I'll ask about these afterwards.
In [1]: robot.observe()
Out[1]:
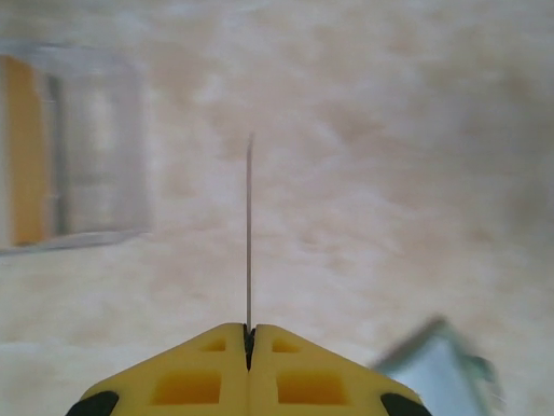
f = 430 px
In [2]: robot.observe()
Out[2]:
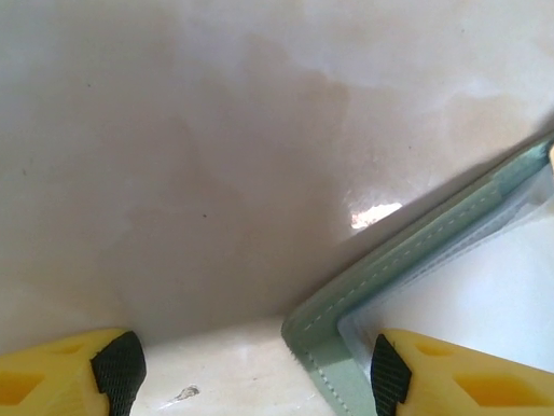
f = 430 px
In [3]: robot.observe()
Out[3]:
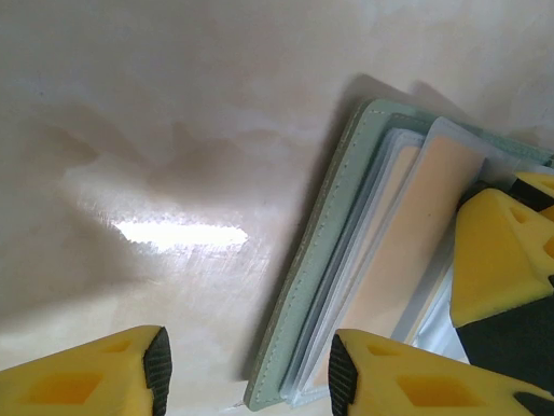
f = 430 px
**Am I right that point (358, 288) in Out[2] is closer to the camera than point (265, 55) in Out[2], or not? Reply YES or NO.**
NO

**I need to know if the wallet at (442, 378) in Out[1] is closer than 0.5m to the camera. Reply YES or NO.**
YES

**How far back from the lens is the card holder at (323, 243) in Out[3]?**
0.123m

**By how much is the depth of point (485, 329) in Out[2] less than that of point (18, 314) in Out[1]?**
0.119m

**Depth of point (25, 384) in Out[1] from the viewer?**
0.242m

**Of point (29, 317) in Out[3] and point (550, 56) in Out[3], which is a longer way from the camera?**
point (550, 56) in Out[3]

